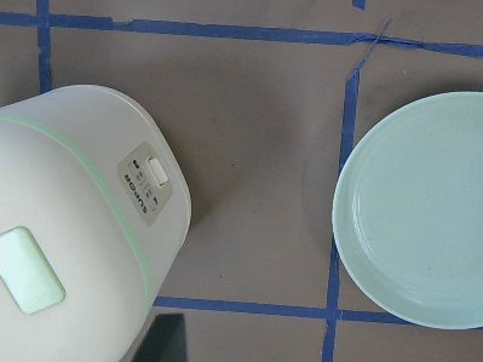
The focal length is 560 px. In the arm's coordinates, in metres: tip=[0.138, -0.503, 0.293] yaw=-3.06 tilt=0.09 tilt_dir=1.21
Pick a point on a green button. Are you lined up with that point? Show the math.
Green button: at (13, 252)
Where the gripper would land: (341, 129)
Offset right in the picture ≈ -0.167 m
Offset up in the picture ≈ -0.026 m
Picture right, in the arm's axes = (cos(yaw), sin(yaw)) = (cos(-3.06), sin(-3.06)) = (-0.997, -0.082)
Picture up, in the arm's axes = (-sin(yaw), cos(yaw)) = (0.082, -0.997)
Move = offset right · picture right + offset up · picture up = -0.167 · (-0.997, -0.082) + (-0.026) · (0.082, -0.997) = (0.164, 0.040) m
Goal = tip + move = (0.138, -0.503) + (0.164, 0.040) = (0.302, -0.463) m
Length of the move = √(0.164² + 0.040²) = 0.169 m
Lined up (within 0.02 m)? 0.169 ≥ 0.02, so no
